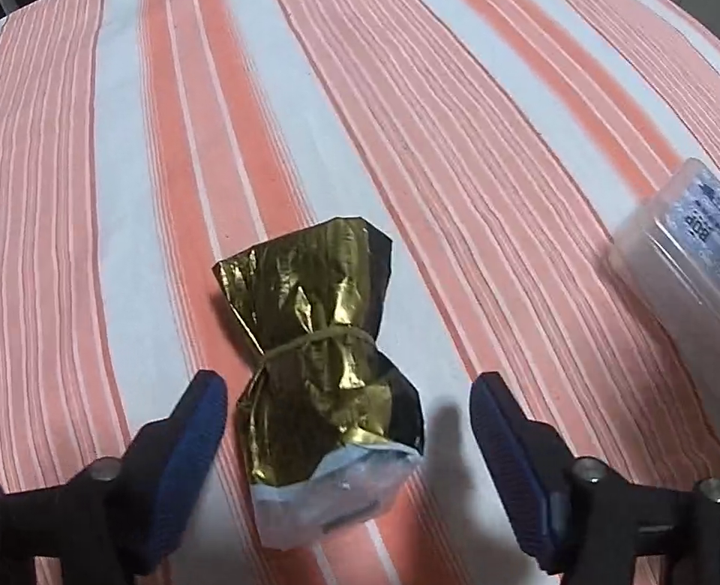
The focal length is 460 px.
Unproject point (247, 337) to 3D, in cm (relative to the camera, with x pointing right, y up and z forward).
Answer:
(-3.3, -1.4, 13.4)

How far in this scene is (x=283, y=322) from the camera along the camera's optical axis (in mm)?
128

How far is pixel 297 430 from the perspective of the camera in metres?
0.11

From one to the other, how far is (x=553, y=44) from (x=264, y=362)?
8.98 inches

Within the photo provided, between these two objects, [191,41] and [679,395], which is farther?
[191,41]

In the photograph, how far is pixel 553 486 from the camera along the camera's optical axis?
0.07 m

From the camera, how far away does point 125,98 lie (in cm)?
18.9

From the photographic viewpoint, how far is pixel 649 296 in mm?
152

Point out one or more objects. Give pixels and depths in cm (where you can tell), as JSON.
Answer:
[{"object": "clear plastic box", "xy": [709, 253]}, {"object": "round desk", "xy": [71, 156], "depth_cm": 17.4}]

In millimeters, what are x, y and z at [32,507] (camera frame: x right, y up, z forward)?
(-61, -43, 64)

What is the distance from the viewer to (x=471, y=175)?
17.4 centimetres

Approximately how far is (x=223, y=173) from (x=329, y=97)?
61 millimetres

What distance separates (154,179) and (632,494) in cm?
18.8

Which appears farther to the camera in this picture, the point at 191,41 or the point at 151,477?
the point at 191,41

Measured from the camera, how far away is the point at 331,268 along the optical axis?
0.428ft

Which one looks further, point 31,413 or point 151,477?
point 31,413

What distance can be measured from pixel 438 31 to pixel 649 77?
13.2 cm

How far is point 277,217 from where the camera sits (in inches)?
6.48
